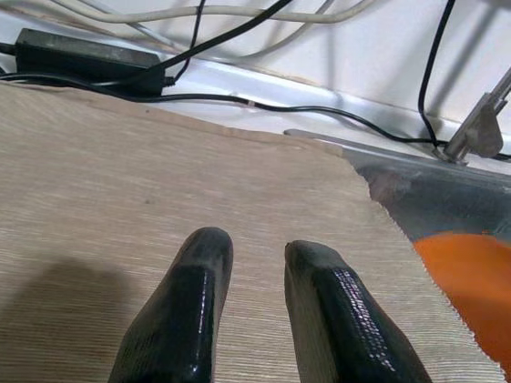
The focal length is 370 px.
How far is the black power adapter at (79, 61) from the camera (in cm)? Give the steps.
Real size ≈ 13.4 cm
Endpoints: (15, 48), (164, 79)
Size in pixels = √((164 - 15)² + (79 - 48)²) = 152 px
Distance = focal length · real size / size in pixels = 370 · 13.4 / 152 = 32.6 cm
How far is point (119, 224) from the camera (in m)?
0.212
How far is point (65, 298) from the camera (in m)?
0.162
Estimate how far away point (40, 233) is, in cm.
19.1
